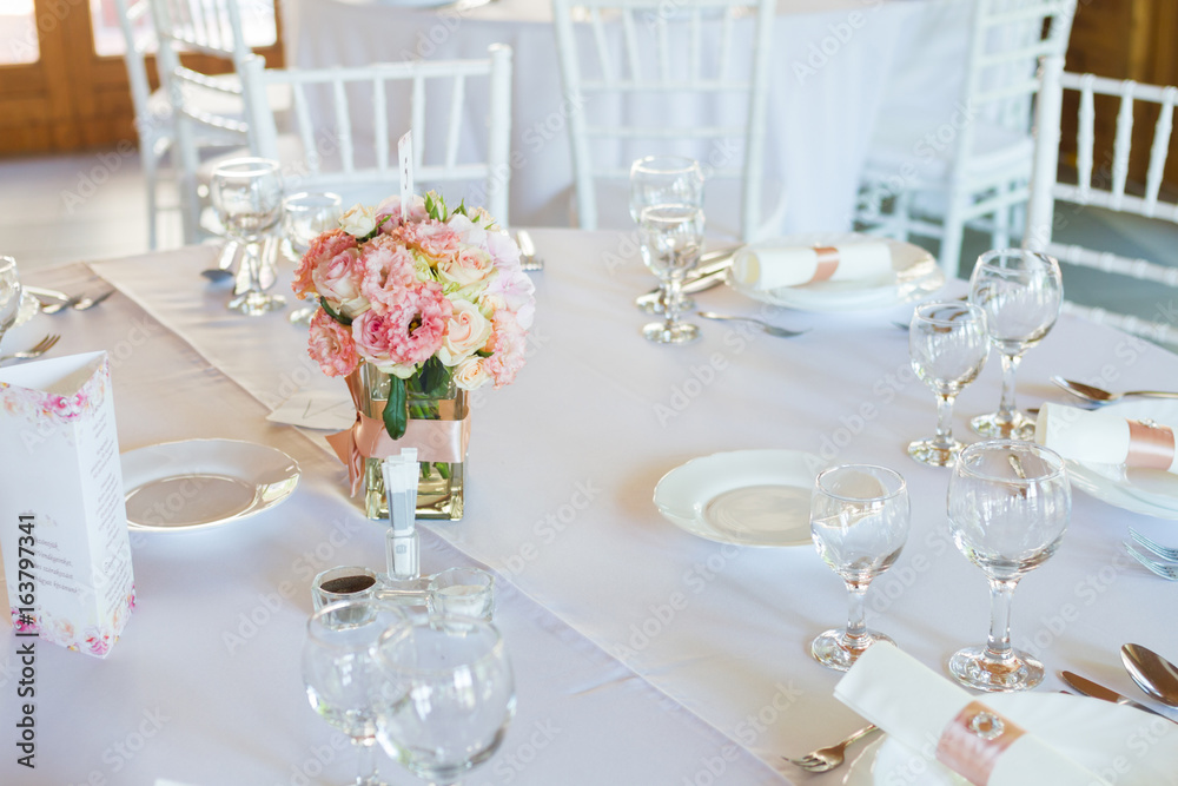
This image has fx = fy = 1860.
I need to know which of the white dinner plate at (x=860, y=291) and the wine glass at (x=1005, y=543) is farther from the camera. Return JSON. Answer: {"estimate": "white dinner plate"}
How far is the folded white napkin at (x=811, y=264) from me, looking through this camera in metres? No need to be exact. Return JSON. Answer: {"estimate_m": 2.0}
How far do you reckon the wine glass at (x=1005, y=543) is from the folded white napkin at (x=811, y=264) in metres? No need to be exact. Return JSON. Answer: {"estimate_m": 0.7}
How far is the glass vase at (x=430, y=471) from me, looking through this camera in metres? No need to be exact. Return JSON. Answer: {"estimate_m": 1.6}
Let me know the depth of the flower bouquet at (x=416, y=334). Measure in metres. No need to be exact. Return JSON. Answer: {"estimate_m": 1.5}
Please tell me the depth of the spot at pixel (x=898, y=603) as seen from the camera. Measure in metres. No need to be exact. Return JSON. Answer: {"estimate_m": 1.5}
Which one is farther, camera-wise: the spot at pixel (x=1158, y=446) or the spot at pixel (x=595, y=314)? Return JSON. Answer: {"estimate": "spot at pixel (x=595, y=314)"}
